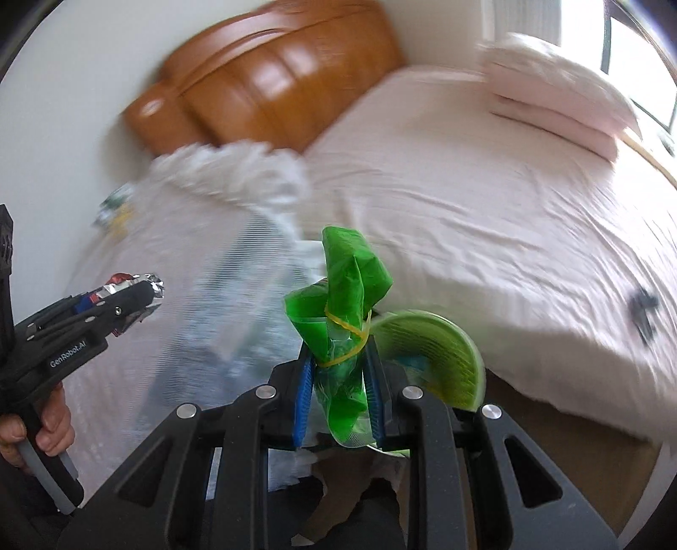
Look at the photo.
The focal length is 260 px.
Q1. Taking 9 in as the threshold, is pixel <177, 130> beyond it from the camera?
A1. yep

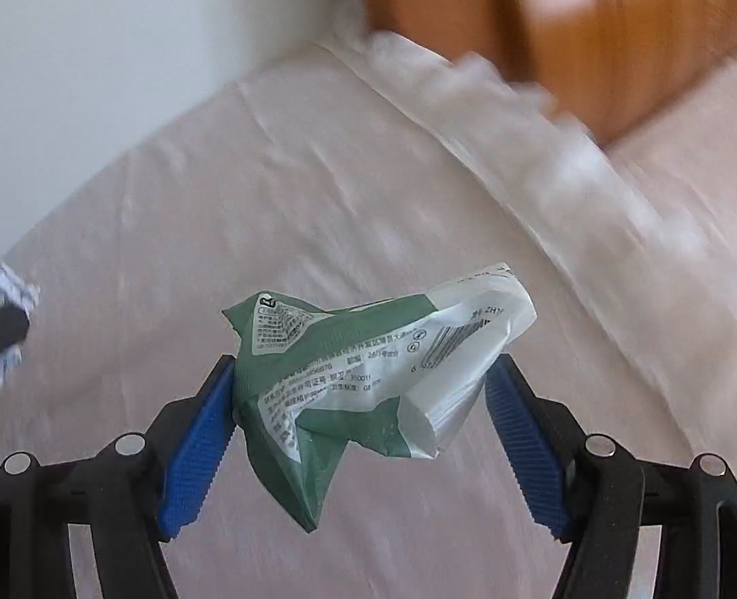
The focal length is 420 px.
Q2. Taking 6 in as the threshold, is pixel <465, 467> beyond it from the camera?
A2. yep

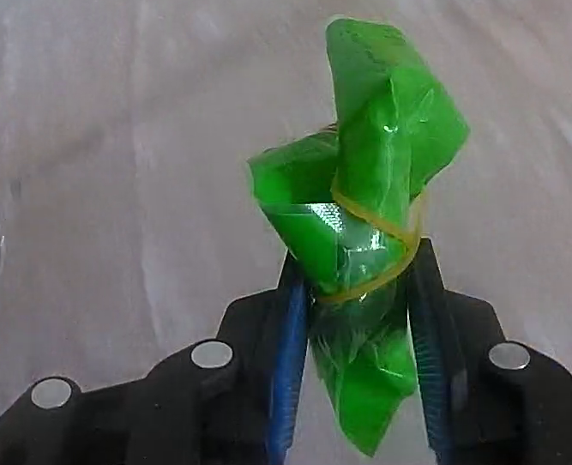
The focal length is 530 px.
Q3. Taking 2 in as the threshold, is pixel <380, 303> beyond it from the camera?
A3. yep

